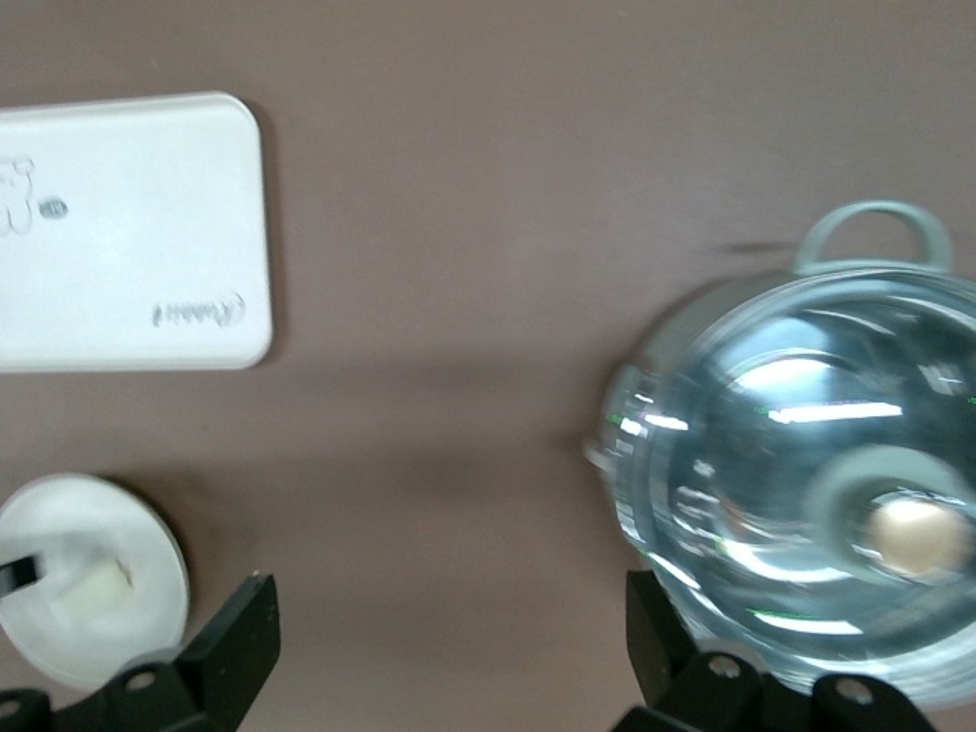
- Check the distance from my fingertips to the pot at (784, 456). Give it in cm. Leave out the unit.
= 31.7
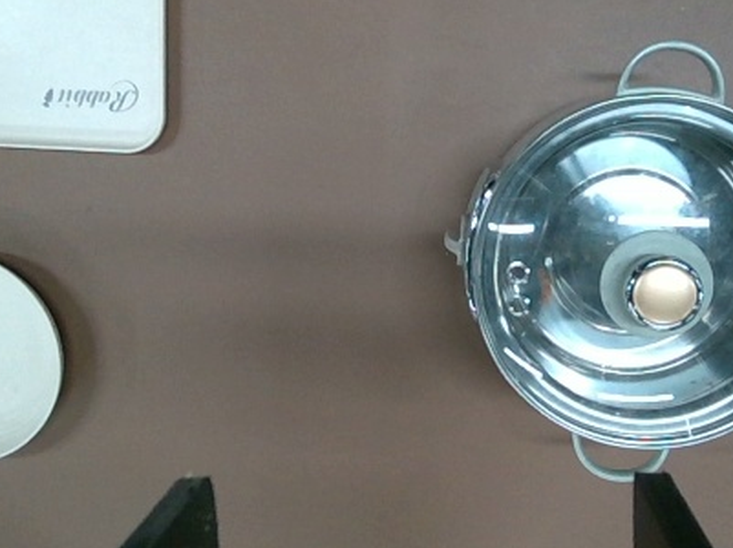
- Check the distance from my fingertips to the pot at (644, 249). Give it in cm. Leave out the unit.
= 30.1
